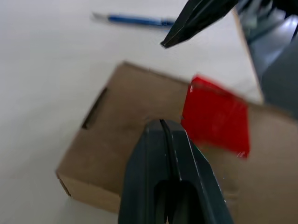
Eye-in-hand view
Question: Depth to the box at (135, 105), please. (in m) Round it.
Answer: Around 0.11 meters.

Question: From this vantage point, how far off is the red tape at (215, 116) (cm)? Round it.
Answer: Around 11 centimeters.

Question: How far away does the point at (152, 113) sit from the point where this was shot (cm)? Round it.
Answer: Around 11 centimeters.

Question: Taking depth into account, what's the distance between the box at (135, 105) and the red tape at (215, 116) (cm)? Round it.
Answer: Around 5 centimeters.

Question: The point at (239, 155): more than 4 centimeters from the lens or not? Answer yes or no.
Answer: Yes.

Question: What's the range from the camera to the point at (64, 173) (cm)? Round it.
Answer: Around 8 centimeters.

